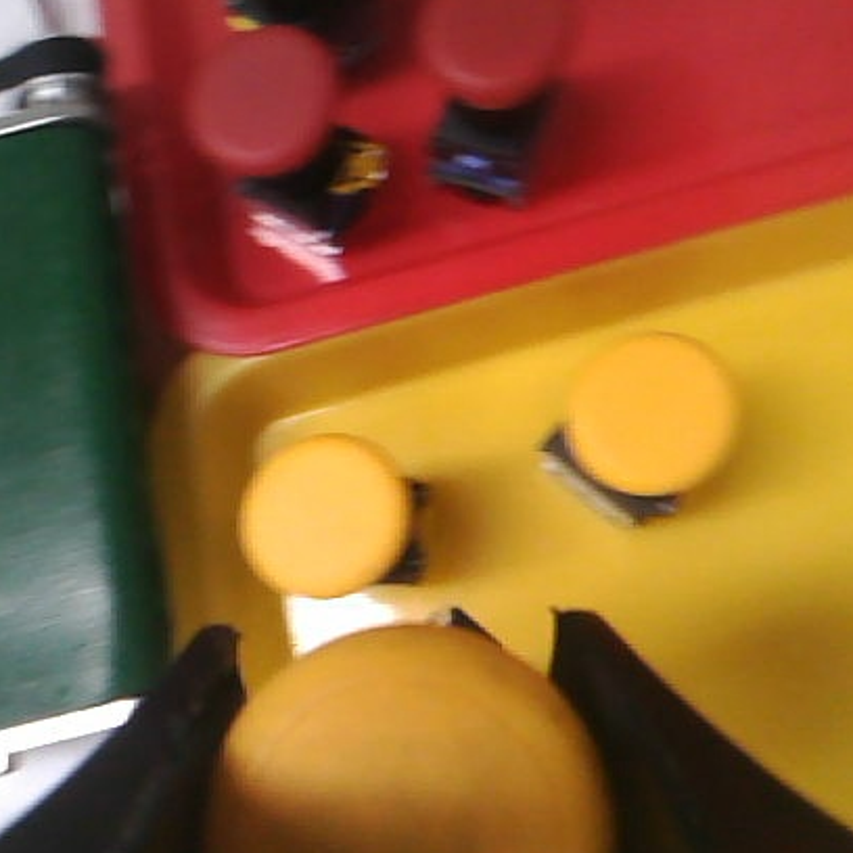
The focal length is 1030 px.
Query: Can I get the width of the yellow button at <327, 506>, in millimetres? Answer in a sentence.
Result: Width-wise, the yellow button at <327, 506> comes in at 40 millimetres.
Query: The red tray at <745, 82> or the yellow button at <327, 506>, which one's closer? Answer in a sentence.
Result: Of the yellow button at <327, 506> and the red tray at <745, 82>, the one in front from the camera's view is the yellow button.
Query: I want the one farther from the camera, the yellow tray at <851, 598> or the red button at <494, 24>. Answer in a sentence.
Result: Comparing how far the yellow tray at <851, 598> and the red button at <494, 24> are from the camera, the farther is the yellow tray.
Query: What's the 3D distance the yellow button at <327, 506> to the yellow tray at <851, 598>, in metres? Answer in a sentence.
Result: The segment joining the yellow button at <327, 506> and the yellow tray at <851, 598> has a length of 0.159 metres.
